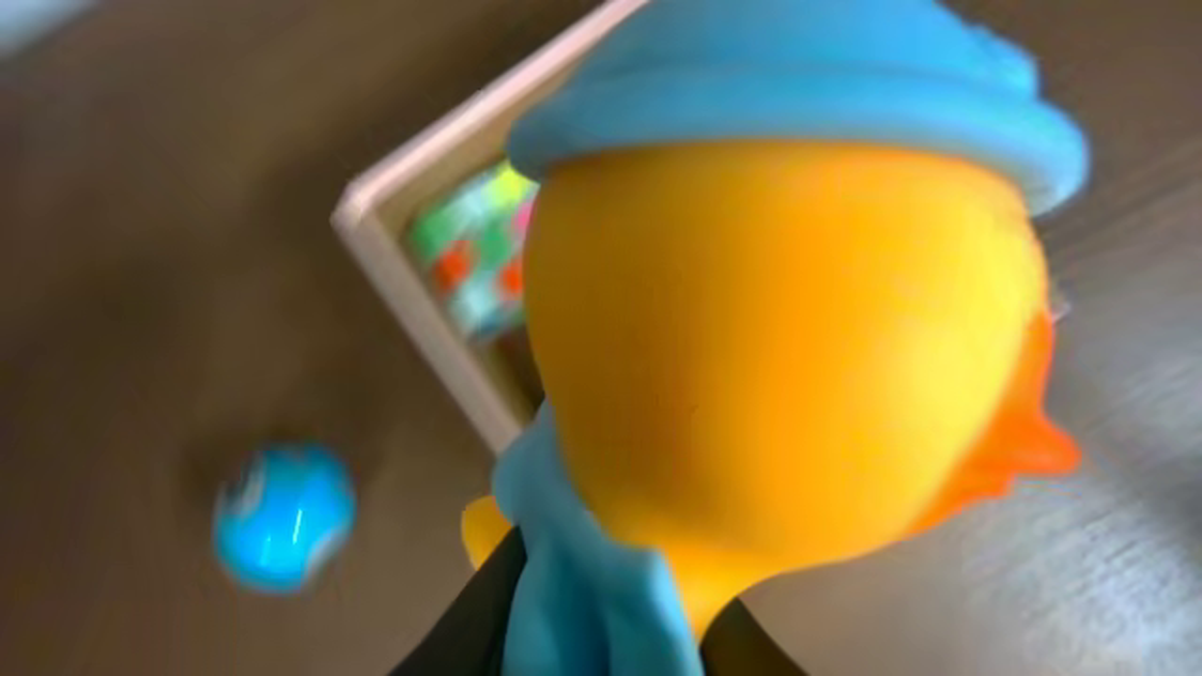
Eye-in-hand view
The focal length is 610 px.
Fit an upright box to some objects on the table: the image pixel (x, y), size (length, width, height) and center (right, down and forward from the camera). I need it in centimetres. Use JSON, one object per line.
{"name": "blue ball", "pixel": [292, 509], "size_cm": [6.6, 5.2, 5.8], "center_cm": [-14.3, 8.4, 29.3]}

